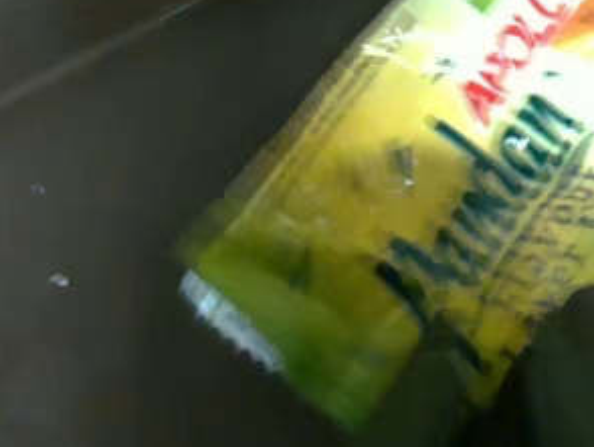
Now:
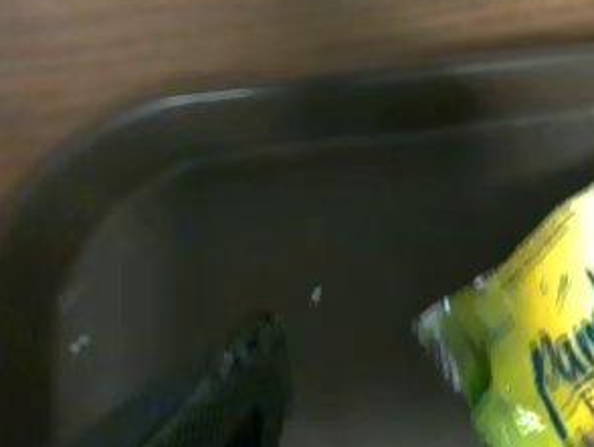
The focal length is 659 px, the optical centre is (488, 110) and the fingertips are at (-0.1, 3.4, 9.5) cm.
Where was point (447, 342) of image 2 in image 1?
[233, 313]
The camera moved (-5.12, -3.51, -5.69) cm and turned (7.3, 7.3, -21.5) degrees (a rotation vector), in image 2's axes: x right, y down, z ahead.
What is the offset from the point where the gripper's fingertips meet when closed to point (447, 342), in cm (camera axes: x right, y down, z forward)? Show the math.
Match in image 1: (233, 313)
Lens distortion: small
With the camera's turn undone = (233, 313) rotated by (-7.3, -7.3, 21.5) degrees = (38, 286)
Shift in x = 38 − 447 = -409 px
Pixels from centre = 38 − 488 = -450 px
Depth = (focal length × move right − pixels from centre × move ahead) / shift = (659 × (-5.12) − (-450) × (-5.69)) / (-409) = (-3374.08 − 2560.5) / (-409) = -5934.58 / (-409) = 14.5 cm
Right of the camera = (x − centre x) × depth / focal length = (447 − 488) × 14.5 / 659 = -0.9 cm
Down from the camera = (y − centre y) × depth / focal length = (342 − 110) × 14.5 / 659 = 5.1 cm
From the fingertips = (right, down, depth) − fingertips = (-0.9, 5.1, 14.5) − (-0.1, 3.4, 9.5) = (-0.8, 1.7, 5.0) cm
Would closing now pinch that exact spot? no
